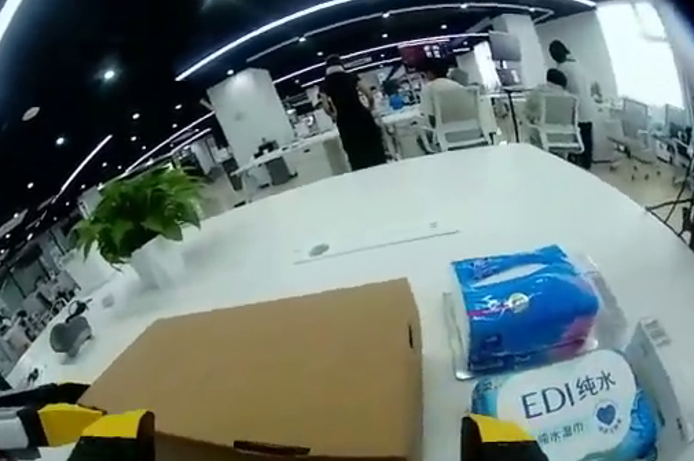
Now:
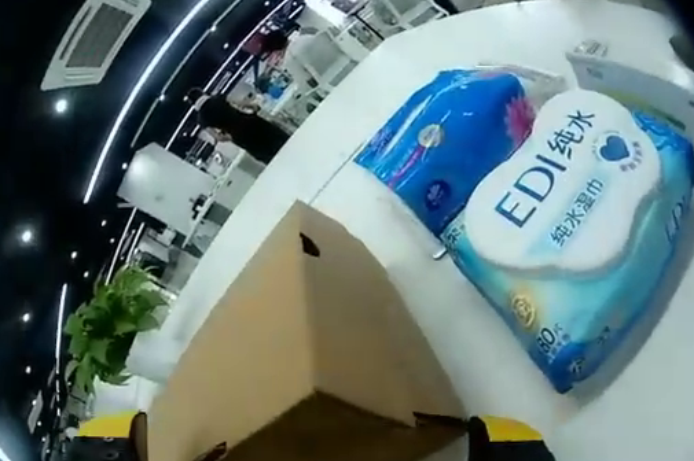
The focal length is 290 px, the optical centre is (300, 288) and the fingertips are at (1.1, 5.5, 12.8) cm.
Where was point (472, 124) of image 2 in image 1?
[547, 314]
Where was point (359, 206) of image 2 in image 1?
[424, 286]
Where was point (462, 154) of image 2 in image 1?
[525, 328]
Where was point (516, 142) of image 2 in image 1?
[562, 344]
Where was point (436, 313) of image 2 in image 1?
[438, 416]
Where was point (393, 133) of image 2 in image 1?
[494, 272]
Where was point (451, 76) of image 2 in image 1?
[559, 259]
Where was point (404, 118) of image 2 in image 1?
[508, 267]
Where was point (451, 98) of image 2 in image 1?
[549, 284]
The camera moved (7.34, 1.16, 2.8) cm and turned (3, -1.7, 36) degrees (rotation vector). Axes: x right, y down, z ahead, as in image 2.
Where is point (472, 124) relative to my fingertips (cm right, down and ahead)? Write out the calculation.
Same point in image 1: (547, 314)
Lens distortion: too large to triangulate
Depth ≈ 14.0 cm
Right of the camera ≈ 11.0 cm
Down from the camera ≈ -10.6 cm
Offset = (right, down, depth) - fingertips = (11.0, -10.6, 14.0) - (1.1, 5.5, 12.8) = (9.9, -16.1, 1.2) cm
Would the fingertips close on that exact spot? no
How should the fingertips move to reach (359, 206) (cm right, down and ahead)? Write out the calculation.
Same point in image 1: (424, 286)
Lens distortion: too large to triangulate
Depth ≈ 31.0 cm
Right of the camera ≈ 6.5 cm
Down from the camera ≈ -9.1 cm
Offset = (right, down, depth) - fingertips = (6.5, -9.1, 31.0) - (1.1, 5.5, 12.8) = (5.4, -14.6, 18.2) cm
Would the fingertips close on that exact spot? no
